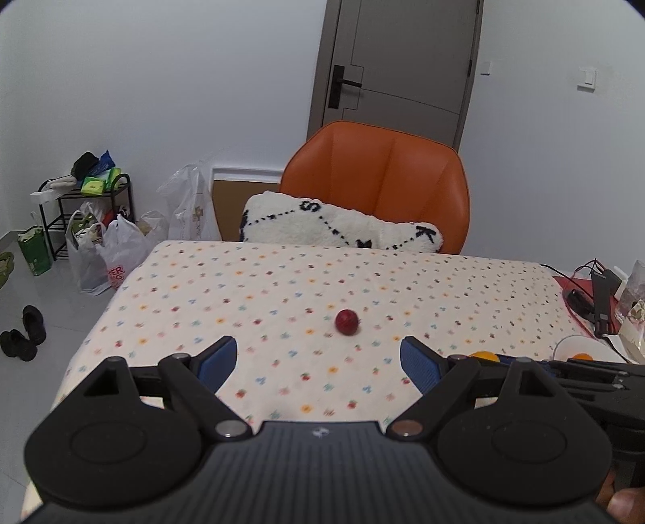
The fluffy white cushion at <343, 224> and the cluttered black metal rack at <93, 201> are 1.42 m apart.
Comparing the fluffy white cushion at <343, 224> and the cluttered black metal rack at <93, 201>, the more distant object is the cluttered black metal rack.
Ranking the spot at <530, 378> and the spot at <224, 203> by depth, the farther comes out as the spot at <224, 203>.
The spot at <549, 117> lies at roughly 0.83 m from the camera.
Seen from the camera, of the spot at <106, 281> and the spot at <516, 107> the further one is the spot at <106, 281>.
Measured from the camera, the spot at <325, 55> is 1.20 m away.
